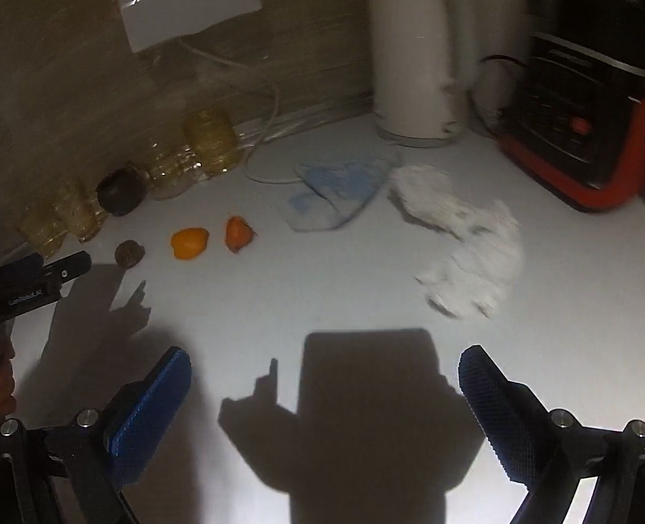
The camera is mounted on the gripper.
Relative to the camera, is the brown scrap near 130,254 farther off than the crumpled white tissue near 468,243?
yes
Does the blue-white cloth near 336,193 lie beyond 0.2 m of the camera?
yes
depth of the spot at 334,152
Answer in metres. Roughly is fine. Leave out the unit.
0.46
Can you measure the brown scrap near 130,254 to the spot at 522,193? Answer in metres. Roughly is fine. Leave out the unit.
0.49
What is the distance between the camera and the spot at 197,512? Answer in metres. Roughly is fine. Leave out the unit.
0.17
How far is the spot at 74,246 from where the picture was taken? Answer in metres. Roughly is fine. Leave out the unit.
0.43
